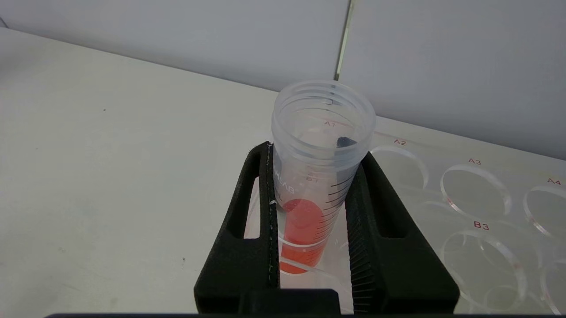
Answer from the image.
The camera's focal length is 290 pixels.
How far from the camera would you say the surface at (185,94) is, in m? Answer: 0.275m
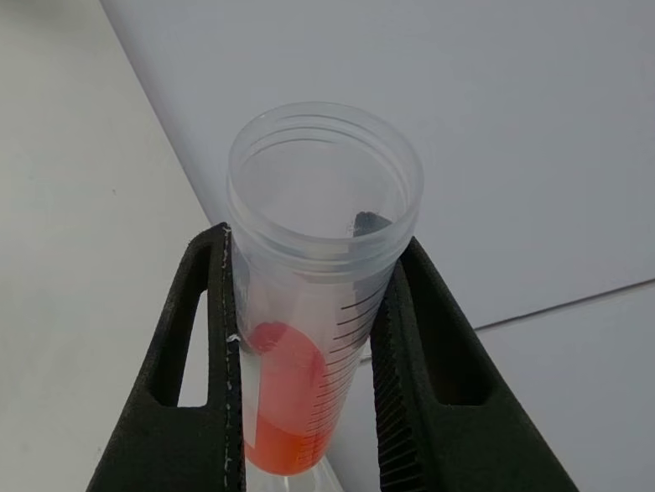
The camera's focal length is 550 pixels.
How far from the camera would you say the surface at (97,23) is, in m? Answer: 0.393m
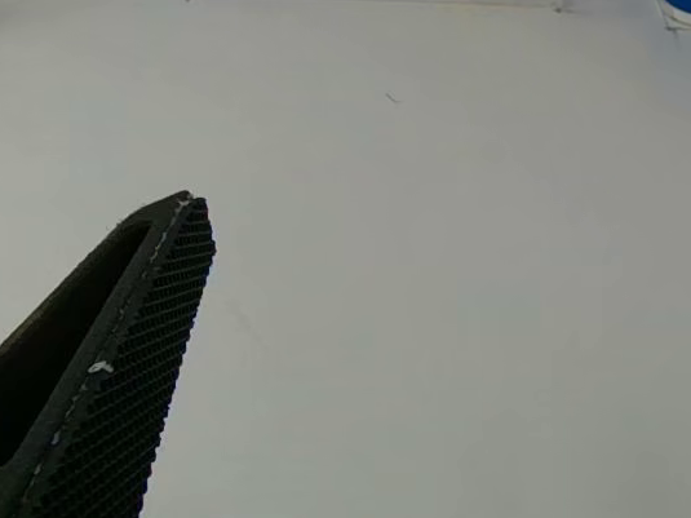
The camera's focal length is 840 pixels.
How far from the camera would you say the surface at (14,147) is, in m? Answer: 0.408m
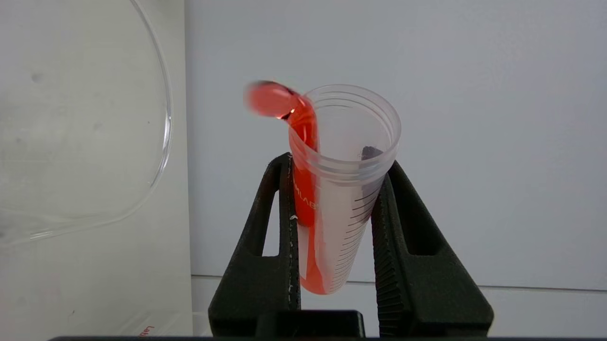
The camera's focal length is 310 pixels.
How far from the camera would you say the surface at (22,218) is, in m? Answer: 0.172m
